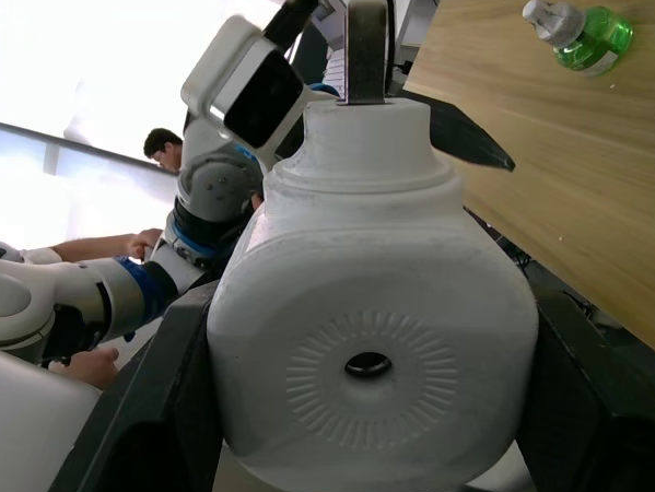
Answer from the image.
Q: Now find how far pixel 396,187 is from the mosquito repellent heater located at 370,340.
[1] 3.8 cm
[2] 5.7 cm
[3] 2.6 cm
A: 3
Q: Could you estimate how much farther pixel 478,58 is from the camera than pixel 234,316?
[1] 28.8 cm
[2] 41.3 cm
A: 2
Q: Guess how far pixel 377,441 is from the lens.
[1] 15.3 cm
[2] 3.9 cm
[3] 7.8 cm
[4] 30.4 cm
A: 3
